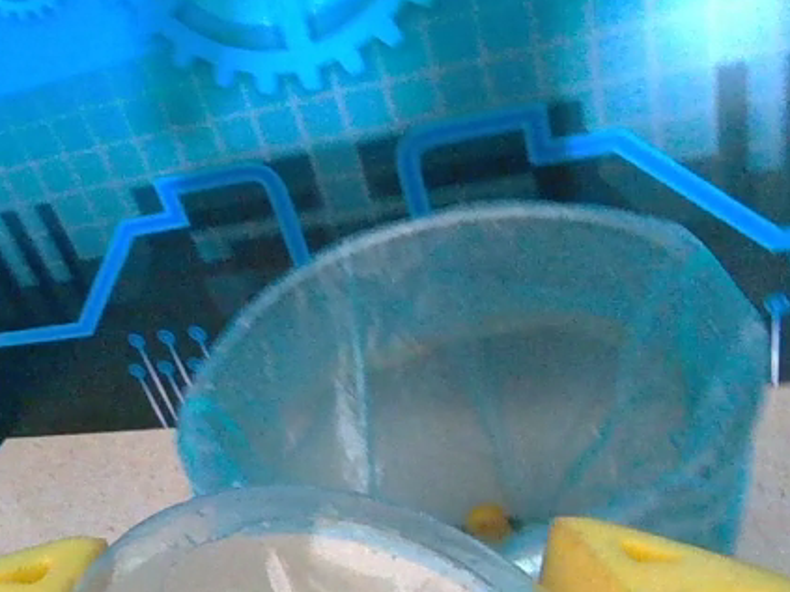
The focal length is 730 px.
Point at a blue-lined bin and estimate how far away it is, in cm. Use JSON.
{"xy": [477, 342], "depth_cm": 48.6}
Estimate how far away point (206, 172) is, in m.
0.639
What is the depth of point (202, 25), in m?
0.565
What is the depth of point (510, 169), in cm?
57.5
